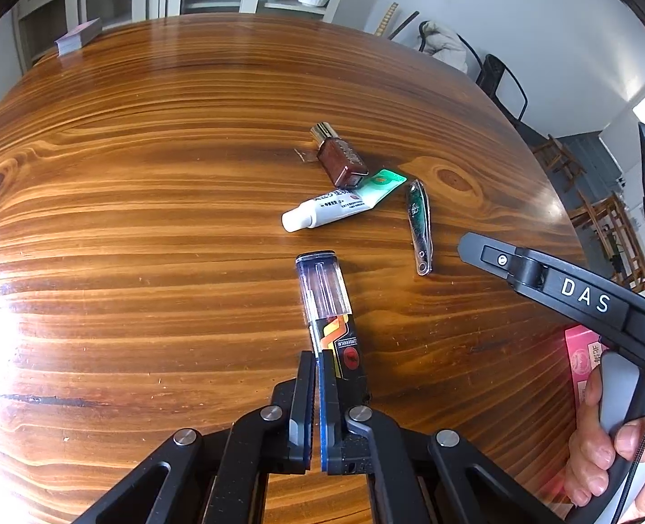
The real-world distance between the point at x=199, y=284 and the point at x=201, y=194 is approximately 2.3 inches.
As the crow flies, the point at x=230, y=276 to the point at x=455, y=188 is 8.4 inches.
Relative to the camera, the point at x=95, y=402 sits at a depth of 3.5 inches.
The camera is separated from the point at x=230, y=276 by 5.5 inches.
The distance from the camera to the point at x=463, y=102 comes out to 14.8 inches.
